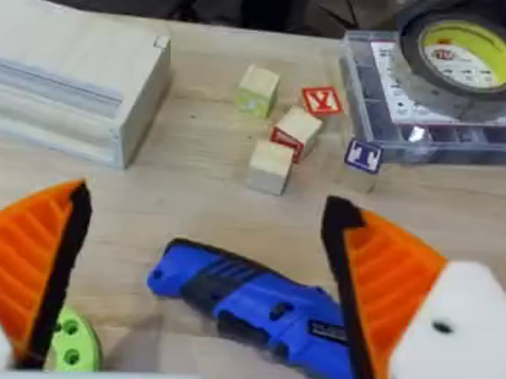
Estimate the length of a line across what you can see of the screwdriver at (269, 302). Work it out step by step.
True span ≈ 5.2 cm
Endpoints: (249, 345), (283, 276)
Span in pixels = √((283 - 249)² + (345 - 276)²) = 77 px
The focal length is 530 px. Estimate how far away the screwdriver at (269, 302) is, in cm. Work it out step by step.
Distance = focal length · true span / span in pixels = 530 · 5.2 / 77 = 35.8 cm
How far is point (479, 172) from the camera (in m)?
0.46
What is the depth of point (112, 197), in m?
0.42
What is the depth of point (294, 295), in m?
0.34
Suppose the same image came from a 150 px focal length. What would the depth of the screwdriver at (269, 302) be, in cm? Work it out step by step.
Distance = focal length · true span / span in pixels = 150 · 5.2 / 77 = 10.1 cm
